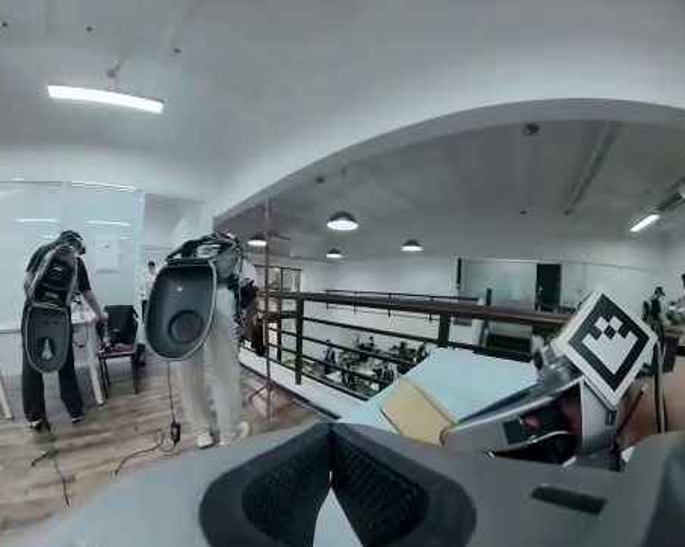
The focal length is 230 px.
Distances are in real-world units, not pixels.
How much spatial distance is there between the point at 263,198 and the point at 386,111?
1.744 m

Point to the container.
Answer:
(418,408)

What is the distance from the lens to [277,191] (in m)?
2.513

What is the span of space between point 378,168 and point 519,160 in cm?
259.3

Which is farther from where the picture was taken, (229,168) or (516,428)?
(229,168)

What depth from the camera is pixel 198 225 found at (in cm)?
318.2

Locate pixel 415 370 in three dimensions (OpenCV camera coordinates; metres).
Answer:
(0.276, 0.356, 0.780)

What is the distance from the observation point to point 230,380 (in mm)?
1061

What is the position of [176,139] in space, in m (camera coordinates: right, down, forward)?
(-2.345, -2.057, 2.697)

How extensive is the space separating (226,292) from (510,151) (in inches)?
180.39

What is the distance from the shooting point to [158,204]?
9.122 feet

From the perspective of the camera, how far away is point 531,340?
15.027 ft

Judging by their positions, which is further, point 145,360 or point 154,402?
point 145,360

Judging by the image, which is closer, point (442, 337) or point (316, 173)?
point (442, 337)

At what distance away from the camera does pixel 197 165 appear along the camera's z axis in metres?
3.014

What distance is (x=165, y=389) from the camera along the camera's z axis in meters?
1.666

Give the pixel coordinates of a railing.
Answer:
[418, 313]

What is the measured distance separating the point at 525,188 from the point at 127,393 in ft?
23.165

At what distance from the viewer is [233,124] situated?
116.56 inches
